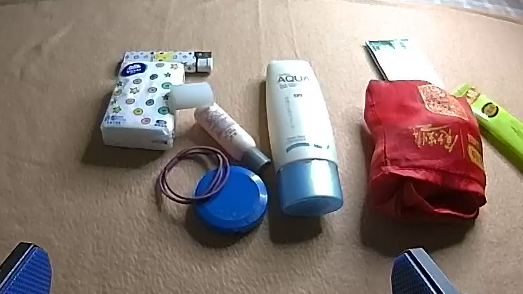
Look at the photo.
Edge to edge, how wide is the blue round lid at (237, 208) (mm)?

Roughly 34 millimetres.

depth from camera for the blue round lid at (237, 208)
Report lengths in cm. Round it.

Roughly 27 centimetres.

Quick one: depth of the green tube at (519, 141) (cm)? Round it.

Roughly 31 centimetres.

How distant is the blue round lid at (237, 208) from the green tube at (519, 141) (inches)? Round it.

Roughly 11 inches.

